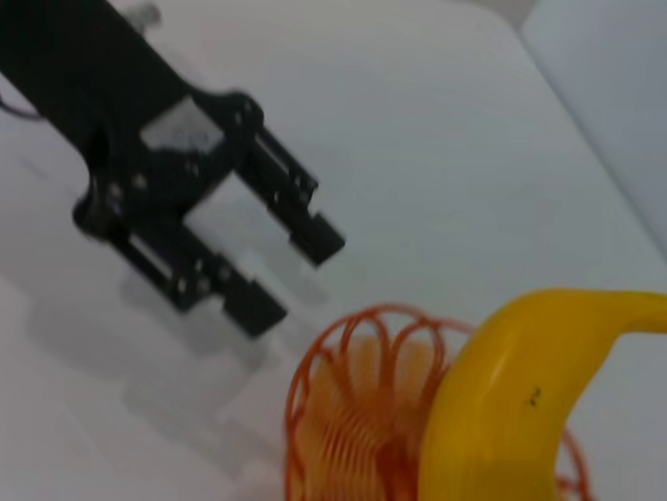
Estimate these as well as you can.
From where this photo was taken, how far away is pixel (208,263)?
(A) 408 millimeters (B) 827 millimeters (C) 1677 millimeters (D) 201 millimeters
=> (D)
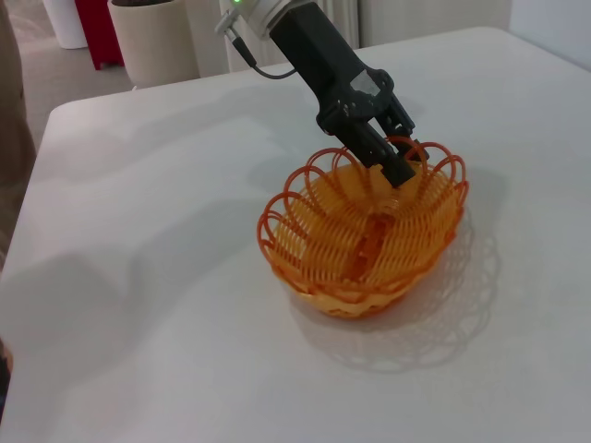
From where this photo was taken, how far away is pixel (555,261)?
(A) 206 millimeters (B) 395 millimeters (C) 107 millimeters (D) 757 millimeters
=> (B)
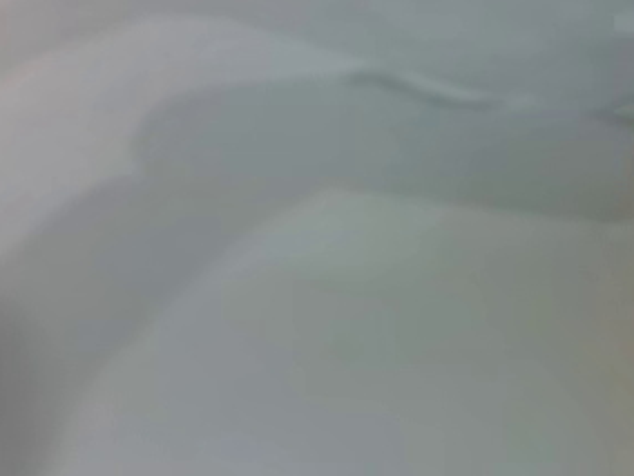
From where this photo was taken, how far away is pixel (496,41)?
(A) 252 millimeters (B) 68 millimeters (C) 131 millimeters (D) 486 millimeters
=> (D)
